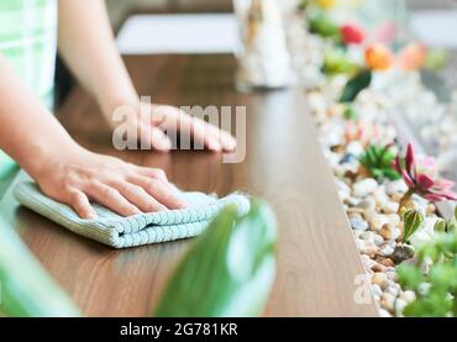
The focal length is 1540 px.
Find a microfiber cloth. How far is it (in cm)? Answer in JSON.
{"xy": [132, 224], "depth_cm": 165.3}
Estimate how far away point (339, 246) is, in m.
1.650
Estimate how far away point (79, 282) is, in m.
1.557
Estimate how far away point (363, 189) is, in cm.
200.1
